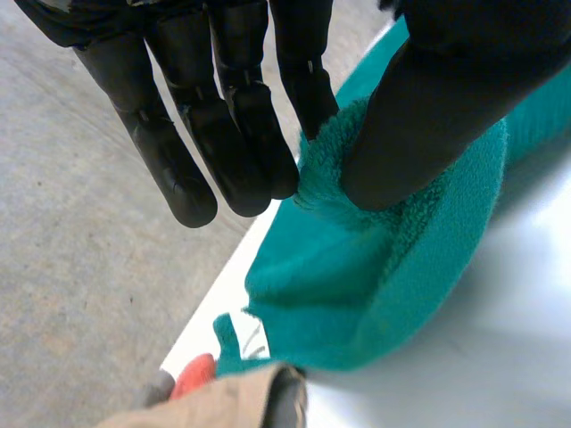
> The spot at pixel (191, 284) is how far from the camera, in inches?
Around 24.1 inches.
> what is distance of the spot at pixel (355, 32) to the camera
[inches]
Around 35.1 inches.
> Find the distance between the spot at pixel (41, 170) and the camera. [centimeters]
Around 54.1 centimeters.
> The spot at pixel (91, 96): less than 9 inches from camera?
No.
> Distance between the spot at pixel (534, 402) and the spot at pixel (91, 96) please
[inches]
Around 26.9 inches.
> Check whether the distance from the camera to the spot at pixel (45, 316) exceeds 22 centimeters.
Yes.
